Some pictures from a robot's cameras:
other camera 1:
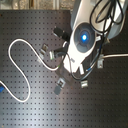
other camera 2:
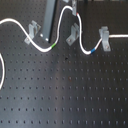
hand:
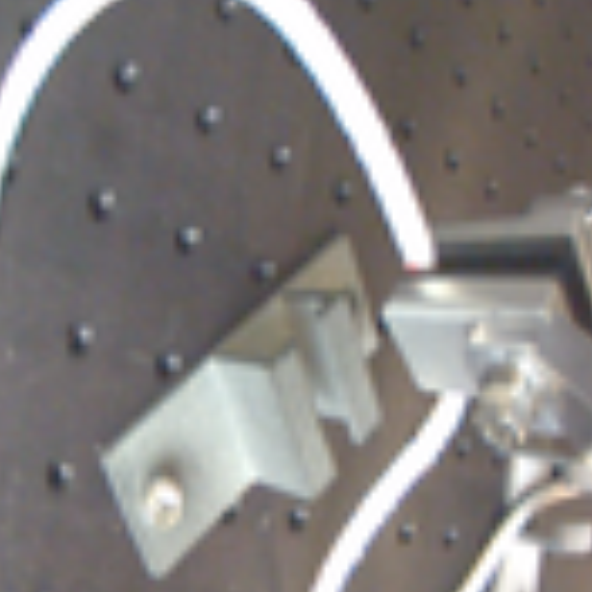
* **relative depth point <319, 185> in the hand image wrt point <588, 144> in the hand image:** -4.1 in.
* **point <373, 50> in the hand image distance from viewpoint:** 8.9 in.
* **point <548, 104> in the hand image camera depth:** 11.5 in.
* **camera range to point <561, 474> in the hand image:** 11.6 in.
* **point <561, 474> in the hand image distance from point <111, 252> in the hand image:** 8.4 in.
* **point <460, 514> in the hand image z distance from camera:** 10.1 in.
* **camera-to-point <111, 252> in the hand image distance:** 6.7 in.
